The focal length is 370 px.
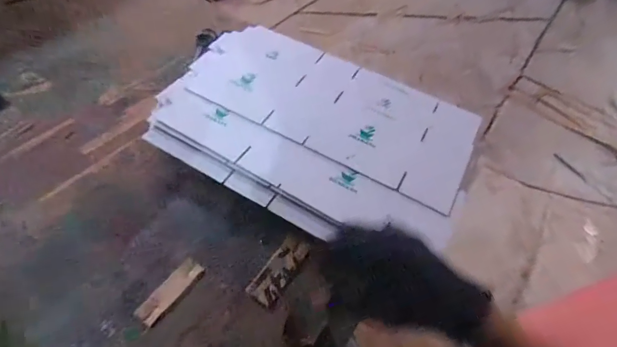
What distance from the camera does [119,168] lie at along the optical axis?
22.59 inches

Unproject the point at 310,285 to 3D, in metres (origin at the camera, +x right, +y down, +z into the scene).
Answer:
(0.003, 0.143, 0.473)

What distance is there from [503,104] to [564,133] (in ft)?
0.845

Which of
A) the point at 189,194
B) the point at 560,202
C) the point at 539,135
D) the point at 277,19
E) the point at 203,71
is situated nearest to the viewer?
the point at 189,194

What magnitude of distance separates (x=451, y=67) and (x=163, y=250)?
6.169 feet

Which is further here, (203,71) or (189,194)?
(203,71)

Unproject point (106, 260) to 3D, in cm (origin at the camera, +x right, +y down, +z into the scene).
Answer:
(-26.4, 11.4, 48.6)

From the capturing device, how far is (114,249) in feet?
1.629

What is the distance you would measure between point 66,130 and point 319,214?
0.446m

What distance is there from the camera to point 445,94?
6.263 ft

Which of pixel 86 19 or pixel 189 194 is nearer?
pixel 189 194

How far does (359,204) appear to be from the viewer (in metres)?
0.492

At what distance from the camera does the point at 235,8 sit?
1.925 m

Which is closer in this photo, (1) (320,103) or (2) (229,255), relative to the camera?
(2) (229,255)

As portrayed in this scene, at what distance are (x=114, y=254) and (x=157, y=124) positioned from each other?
19.5 cm

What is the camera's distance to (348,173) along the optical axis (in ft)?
1.710

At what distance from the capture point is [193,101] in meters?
0.576

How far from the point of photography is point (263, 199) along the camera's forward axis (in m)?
0.496

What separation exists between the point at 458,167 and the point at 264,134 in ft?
0.937

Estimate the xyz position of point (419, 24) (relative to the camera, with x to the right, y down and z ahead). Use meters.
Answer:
(0.603, -0.809, 2.020)

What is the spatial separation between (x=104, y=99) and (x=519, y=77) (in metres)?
1.910

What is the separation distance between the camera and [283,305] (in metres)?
0.470

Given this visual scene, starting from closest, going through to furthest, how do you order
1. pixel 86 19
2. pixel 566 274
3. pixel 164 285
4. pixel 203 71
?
1. pixel 164 285
2. pixel 203 71
3. pixel 86 19
4. pixel 566 274
